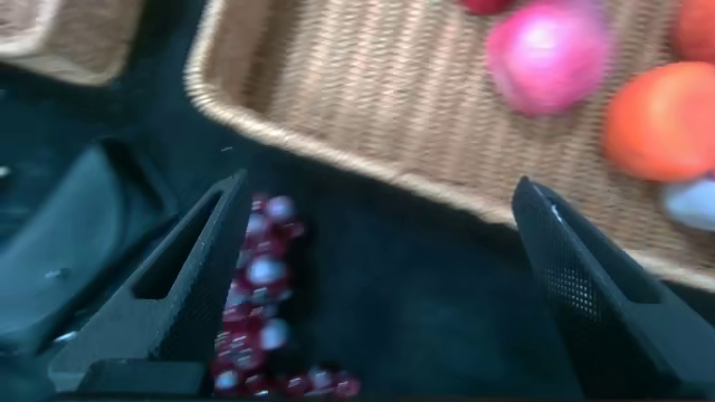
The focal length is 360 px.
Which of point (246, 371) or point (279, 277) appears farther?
point (246, 371)

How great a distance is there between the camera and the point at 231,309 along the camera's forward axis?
0.224 meters

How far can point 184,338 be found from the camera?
0.077 metres

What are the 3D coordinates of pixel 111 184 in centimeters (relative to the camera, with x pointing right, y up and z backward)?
(-16.6, 1.4, -24.5)

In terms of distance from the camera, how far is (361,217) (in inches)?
10.82

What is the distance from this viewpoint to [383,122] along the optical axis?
0.877 feet

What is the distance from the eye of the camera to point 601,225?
27.2cm

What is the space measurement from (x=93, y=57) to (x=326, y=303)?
9.45 inches

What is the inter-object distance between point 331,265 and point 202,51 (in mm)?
166

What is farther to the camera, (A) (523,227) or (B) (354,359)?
(B) (354,359)

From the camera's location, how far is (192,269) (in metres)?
0.083

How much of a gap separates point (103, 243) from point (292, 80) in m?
0.177

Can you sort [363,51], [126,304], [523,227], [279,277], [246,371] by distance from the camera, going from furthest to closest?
[363,51], [246,371], [279,277], [523,227], [126,304]

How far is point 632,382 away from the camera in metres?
0.073

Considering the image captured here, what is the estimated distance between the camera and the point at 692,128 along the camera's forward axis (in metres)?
0.212

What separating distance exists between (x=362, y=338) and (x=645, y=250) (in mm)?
225

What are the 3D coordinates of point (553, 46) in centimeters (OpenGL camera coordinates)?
(11.1, 8.9, -20.1)
